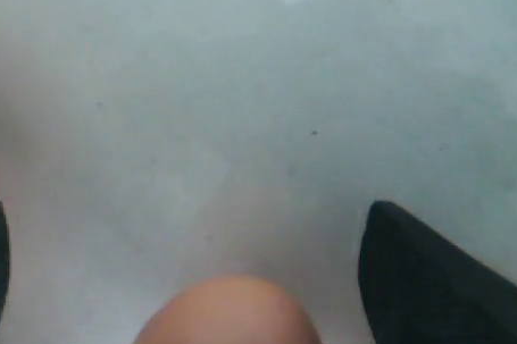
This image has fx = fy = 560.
Straight-line range from the fingertips to the brown egg at column 233, row 330: one inch.
